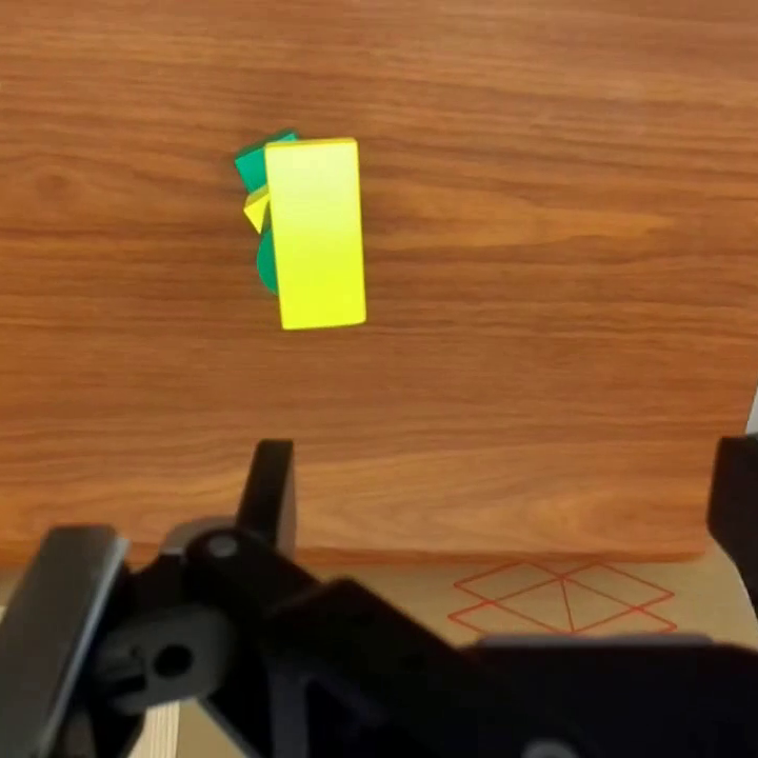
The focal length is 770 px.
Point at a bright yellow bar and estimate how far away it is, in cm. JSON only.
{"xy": [308, 164], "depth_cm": 22.5}
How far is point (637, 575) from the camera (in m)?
0.506
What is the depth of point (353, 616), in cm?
9.1
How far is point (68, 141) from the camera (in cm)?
35.3
